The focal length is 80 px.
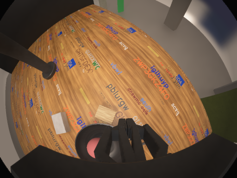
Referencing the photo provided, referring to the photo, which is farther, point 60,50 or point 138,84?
point 60,50

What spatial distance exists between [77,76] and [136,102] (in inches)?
9.32

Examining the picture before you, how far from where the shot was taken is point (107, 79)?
289mm

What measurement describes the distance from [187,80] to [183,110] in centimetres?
13.1

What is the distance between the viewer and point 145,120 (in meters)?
0.25

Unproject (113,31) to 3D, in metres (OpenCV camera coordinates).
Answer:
(-0.024, -0.279, 0.350)

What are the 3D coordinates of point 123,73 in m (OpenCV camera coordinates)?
(0.017, -0.056, 0.293)

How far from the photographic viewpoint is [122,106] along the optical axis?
266mm

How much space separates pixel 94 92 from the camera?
280mm

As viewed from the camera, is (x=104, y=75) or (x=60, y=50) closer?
(x=104, y=75)

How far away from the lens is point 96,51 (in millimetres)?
322

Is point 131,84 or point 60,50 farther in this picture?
point 60,50

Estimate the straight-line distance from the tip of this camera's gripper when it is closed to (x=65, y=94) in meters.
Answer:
0.26

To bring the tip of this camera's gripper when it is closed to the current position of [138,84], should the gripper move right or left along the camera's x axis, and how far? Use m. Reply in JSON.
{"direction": "right", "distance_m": 0.057}

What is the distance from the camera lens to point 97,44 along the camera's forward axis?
1.088ft

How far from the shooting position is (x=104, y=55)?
0.32 meters

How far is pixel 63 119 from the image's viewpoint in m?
0.23

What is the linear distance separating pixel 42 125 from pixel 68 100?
0.21 meters

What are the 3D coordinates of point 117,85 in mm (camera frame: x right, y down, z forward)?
(-4, -10, 283)

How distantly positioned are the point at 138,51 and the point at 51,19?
0.78 m

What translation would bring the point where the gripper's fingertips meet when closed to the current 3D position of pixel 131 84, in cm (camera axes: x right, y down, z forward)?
(3.3, -6.8, 15.5)

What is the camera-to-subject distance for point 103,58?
1.020 feet

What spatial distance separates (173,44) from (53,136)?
2.28 m

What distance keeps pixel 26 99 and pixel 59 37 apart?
0.43 meters
